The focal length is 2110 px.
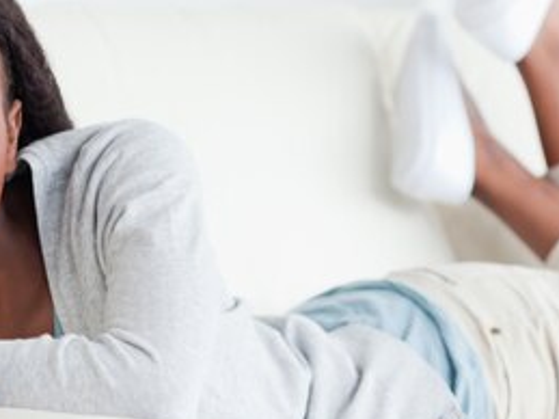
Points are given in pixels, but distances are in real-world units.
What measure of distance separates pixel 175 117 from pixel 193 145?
0.04 meters

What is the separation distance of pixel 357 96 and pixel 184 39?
23cm

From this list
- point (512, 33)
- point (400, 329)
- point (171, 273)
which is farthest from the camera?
point (512, 33)

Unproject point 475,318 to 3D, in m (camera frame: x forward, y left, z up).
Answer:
(2.13, -0.20, -0.11)

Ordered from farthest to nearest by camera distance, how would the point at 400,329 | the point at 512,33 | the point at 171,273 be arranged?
1. the point at 512,33
2. the point at 400,329
3. the point at 171,273

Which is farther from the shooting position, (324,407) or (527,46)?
(527,46)

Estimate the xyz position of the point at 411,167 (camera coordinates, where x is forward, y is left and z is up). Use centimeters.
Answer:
(241, -15, 5)

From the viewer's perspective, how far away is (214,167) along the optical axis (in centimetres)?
234

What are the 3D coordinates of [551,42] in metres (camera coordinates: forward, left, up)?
(2.60, -0.33, 0.21)

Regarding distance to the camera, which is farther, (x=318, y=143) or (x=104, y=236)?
(x=318, y=143)

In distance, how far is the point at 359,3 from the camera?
4.20 m

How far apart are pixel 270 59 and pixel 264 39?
32 millimetres

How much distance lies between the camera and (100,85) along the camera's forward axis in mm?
2290

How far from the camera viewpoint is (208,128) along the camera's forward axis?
2359 millimetres

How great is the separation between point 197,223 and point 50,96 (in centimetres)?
23

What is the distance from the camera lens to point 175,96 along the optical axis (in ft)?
7.74

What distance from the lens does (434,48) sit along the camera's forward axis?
8.29 feet

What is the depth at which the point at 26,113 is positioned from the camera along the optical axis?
1851 millimetres

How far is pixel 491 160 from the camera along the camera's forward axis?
8.34ft

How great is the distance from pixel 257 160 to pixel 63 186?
592 millimetres

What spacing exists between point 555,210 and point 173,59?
1.64 feet

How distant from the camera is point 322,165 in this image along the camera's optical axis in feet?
8.00

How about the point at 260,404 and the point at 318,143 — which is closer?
the point at 260,404
